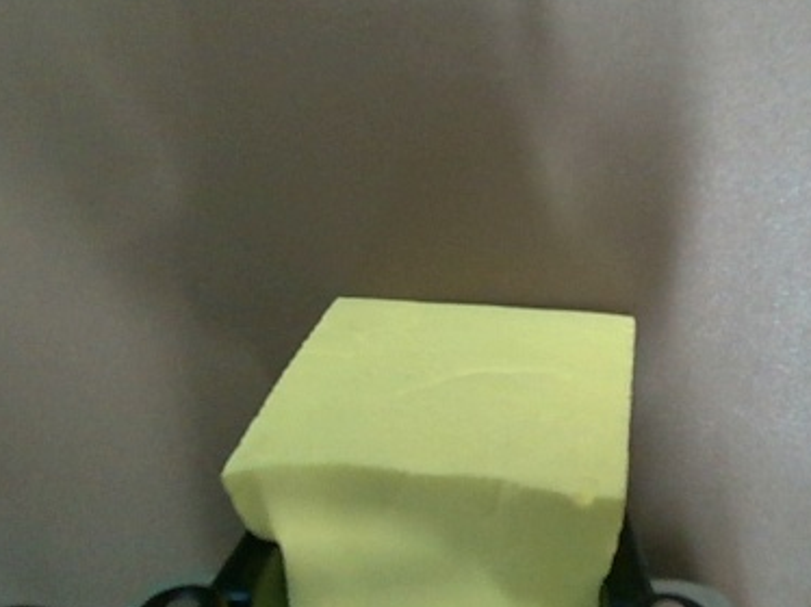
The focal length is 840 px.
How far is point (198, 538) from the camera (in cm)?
20.9
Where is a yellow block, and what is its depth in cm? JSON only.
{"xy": [434, 458], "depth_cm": 12.6}
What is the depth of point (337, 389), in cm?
14.4
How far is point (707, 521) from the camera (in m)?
0.188
